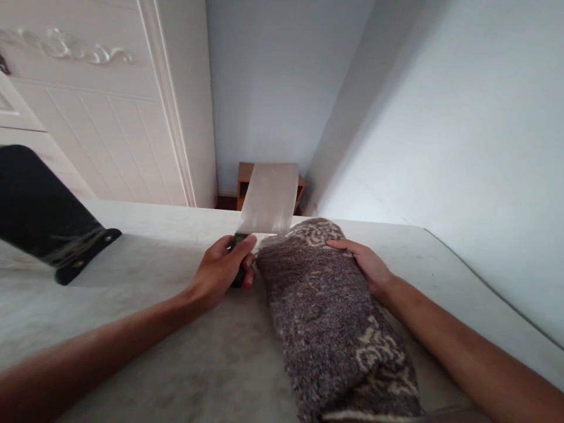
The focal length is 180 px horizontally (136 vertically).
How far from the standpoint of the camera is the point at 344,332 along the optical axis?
0.198 m

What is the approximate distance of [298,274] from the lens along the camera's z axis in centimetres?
24.4

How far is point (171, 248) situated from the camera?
1.058 feet

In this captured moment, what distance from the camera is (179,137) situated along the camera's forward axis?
723 millimetres

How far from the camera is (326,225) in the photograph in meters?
0.321

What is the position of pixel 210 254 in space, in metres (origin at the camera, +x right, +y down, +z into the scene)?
(-0.097, 0.077, 0.244)

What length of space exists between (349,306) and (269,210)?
7.81 inches

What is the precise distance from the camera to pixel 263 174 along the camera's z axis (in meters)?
0.326

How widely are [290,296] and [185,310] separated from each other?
12.0cm

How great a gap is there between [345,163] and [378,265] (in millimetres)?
858

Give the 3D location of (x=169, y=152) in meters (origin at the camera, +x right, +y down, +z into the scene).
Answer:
(-0.473, -0.329, 0.763)

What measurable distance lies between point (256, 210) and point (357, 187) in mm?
688

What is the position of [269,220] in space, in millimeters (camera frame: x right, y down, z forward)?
(-20, 18, 284)

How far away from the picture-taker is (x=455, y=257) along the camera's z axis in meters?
0.432

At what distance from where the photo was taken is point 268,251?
291 millimetres

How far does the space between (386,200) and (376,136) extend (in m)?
0.350

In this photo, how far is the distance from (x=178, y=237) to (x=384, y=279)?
0.360m

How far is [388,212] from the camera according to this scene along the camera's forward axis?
68.9 cm
